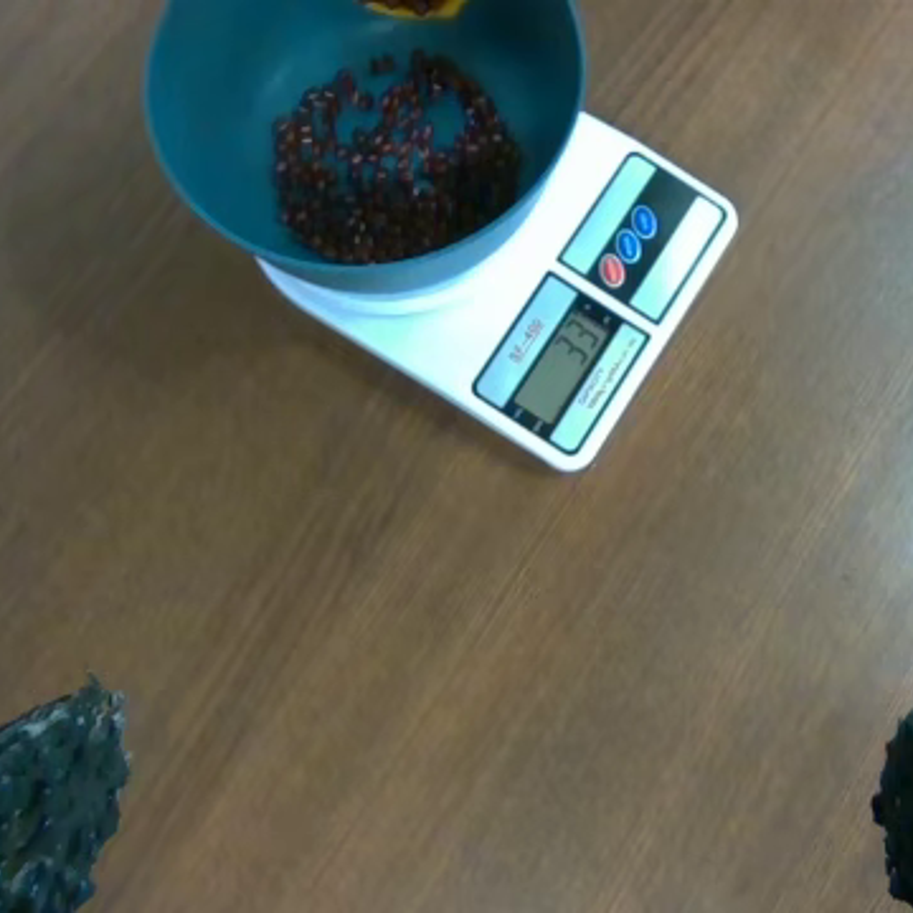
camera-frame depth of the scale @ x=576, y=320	377 millimeters
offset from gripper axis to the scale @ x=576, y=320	27 millimeters right, 38 millimeters down
